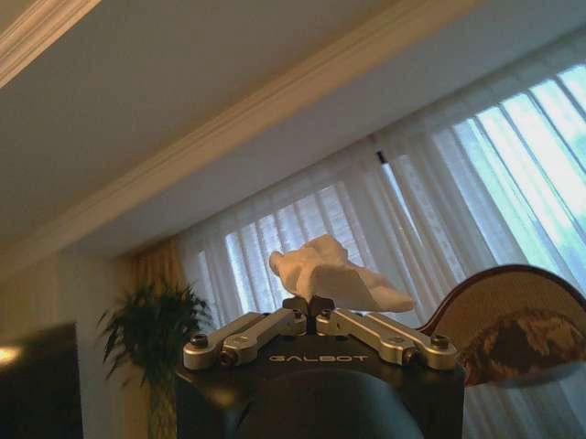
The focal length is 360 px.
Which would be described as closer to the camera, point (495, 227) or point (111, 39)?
point (111, 39)

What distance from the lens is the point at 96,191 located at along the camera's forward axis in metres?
2.64

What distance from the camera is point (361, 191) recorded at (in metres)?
2.74

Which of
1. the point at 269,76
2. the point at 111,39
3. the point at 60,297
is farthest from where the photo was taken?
the point at 60,297

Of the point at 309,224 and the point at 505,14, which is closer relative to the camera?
the point at 505,14

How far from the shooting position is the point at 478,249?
2.30 metres

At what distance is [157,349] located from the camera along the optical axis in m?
2.24

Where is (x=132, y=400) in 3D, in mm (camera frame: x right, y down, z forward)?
(-1255, 1438, 2857)

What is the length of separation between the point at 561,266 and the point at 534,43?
52.83 inches

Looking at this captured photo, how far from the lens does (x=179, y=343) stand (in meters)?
2.26

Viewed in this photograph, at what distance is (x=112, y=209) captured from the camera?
8.479 feet

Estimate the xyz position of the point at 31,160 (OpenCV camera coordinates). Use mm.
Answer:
(-1553, -372, 2146)

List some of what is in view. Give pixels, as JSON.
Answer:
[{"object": "wad", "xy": [331, 275]}]

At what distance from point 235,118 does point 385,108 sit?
96.8 cm

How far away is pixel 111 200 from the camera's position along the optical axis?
260.4 centimetres

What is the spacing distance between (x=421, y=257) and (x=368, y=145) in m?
0.96

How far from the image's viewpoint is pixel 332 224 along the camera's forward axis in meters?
2.77

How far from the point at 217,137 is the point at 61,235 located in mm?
1565
